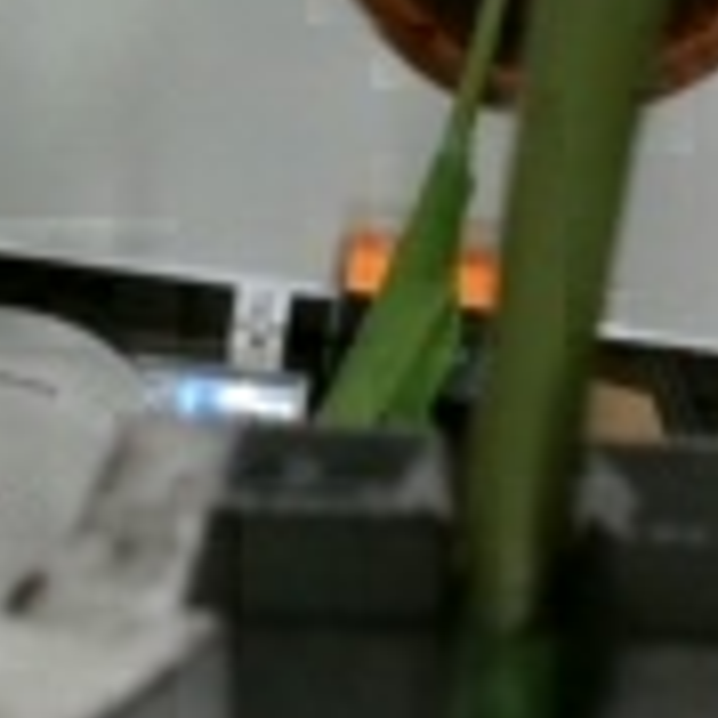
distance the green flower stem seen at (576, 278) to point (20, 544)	16 inches
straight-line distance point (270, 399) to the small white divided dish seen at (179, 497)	not in frame
